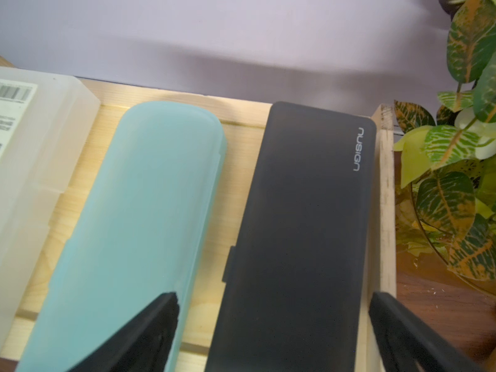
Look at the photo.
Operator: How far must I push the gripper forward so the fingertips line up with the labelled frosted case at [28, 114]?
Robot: Close to 8.8 cm.
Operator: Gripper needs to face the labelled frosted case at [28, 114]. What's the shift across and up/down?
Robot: Approximately 16.7 cm to the left and 6.5 cm up.
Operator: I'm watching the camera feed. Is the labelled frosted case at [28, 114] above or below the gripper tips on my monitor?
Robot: The labelled frosted case at [28, 114] appears above the gripper tips in the shot.
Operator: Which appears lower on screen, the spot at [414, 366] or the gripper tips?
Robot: The spot at [414, 366] is lower in the camera image.
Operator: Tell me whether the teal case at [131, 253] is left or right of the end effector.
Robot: My answer: left.
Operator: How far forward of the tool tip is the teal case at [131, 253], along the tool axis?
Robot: 3.5 cm more.
